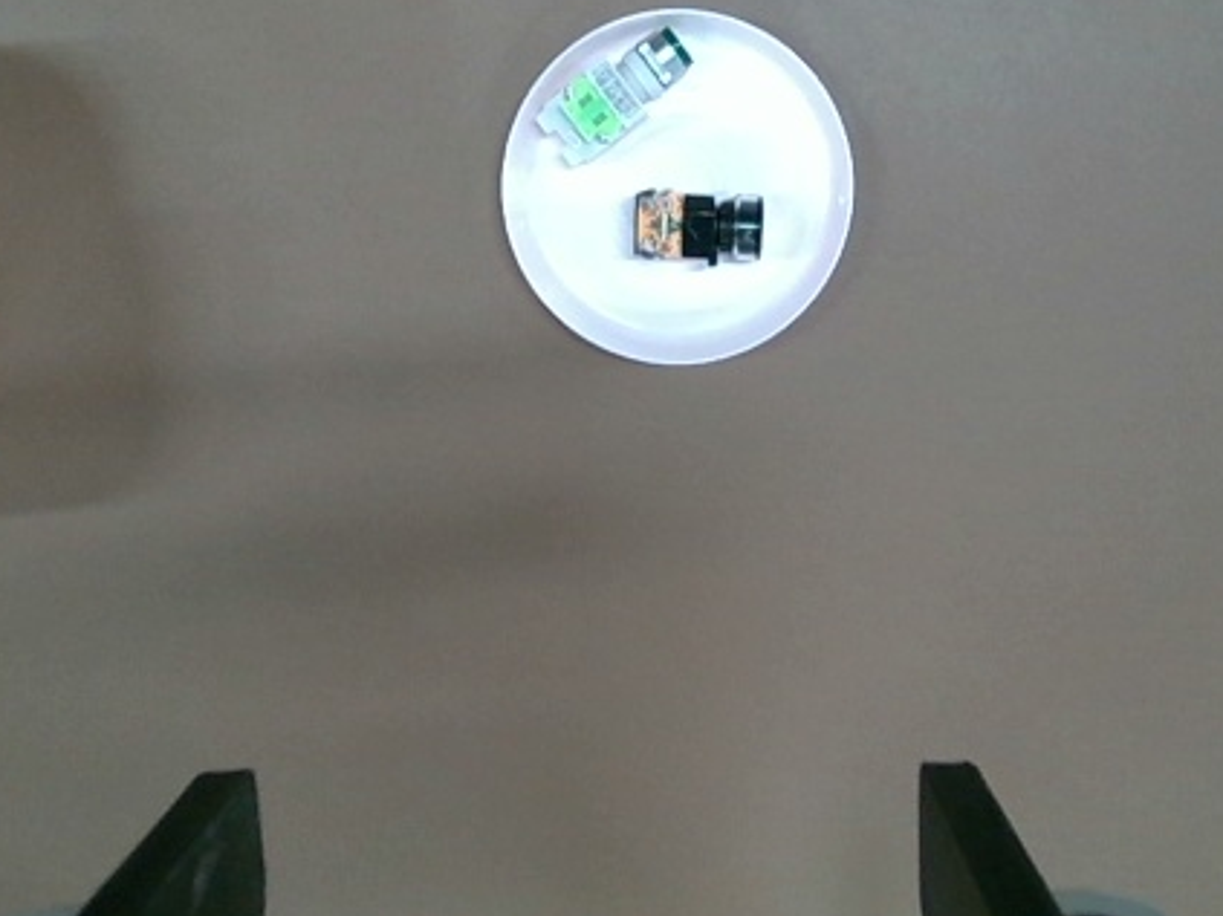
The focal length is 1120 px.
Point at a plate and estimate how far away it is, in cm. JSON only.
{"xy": [750, 122], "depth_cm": 59.3}
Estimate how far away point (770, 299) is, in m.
0.607
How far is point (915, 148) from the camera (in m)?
0.597
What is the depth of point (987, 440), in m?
0.625
